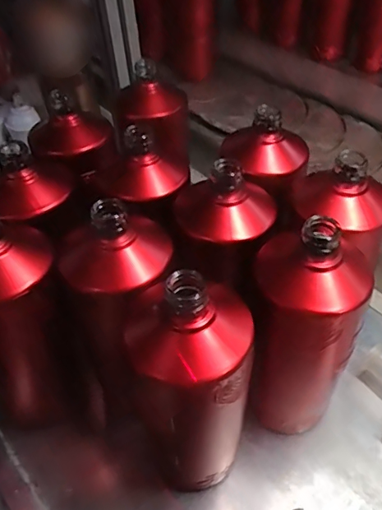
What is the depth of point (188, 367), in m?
0.303
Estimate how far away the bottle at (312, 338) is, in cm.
37.8
